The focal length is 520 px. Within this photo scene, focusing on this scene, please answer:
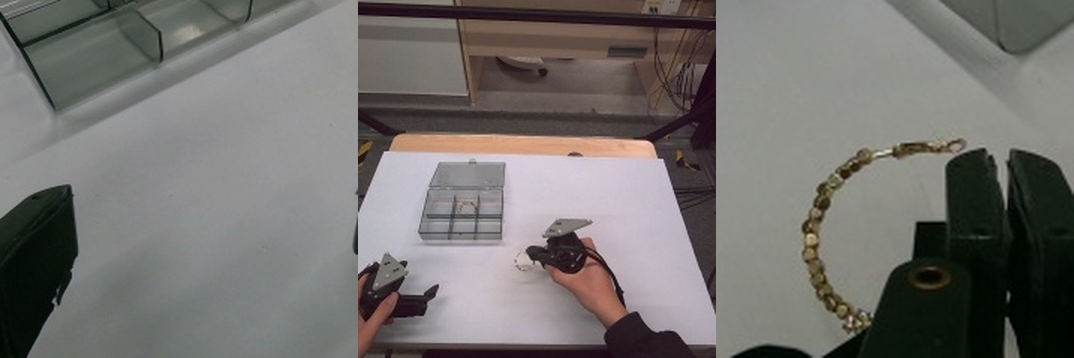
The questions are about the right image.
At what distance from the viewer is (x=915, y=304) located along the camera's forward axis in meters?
0.066

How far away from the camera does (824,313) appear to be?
15.5cm

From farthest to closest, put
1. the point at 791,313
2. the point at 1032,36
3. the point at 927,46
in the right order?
the point at 927,46, the point at 1032,36, the point at 791,313

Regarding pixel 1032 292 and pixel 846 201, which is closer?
pixel 1032 292

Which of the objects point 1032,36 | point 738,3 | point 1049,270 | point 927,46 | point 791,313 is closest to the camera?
point 1049,270

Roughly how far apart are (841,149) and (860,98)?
0.023 meters

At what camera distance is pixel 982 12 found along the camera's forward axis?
0.177m

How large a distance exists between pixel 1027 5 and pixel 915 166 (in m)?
0.065

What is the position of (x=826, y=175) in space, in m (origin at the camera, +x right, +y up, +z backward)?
(-0.023, 0.001, -0.180)

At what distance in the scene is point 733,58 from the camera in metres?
0.223

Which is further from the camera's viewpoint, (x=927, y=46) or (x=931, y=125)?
(x=927, y=46)

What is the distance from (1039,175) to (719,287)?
11.6cm

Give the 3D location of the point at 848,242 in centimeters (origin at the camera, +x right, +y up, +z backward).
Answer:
(-1.4, -2.0, -16.5)

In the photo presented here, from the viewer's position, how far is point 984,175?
3.64 inches

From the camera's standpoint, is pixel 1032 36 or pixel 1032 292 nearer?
pixel 1032 292

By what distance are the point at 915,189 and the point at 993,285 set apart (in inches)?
3.70

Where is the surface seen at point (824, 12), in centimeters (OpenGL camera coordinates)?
(-3.0, 7.2, -22.6)

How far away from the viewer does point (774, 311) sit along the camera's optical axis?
0.159m

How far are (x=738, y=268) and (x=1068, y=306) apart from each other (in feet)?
0.395

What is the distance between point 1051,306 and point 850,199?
105 millimetres

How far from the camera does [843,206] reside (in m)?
0.172

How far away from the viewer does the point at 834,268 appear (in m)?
0.162

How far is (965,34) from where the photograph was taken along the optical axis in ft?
0.655
